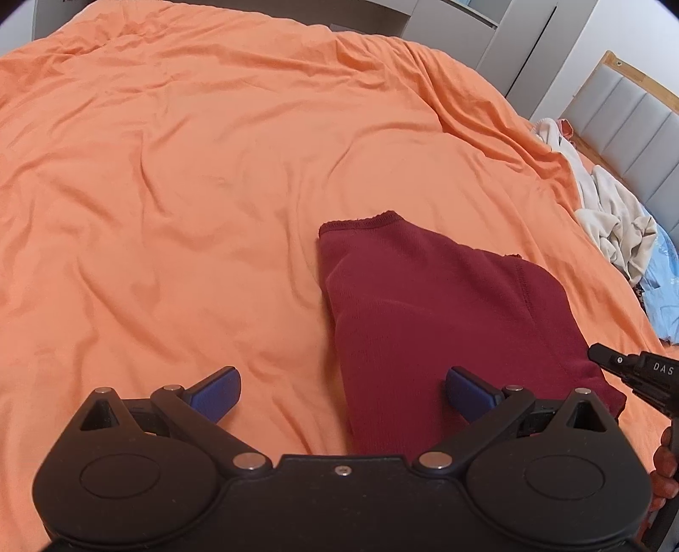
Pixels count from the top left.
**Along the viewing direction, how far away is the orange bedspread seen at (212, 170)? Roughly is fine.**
It's roughly 311mm from the lens.

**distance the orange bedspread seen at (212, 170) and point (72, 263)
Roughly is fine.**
It's about 182mm.

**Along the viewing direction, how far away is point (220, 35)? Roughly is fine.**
Its depth is about 564mm.

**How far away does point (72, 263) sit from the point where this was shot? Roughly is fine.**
Depth: 189mm.

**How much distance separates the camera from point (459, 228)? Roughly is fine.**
Approximately 385mm.

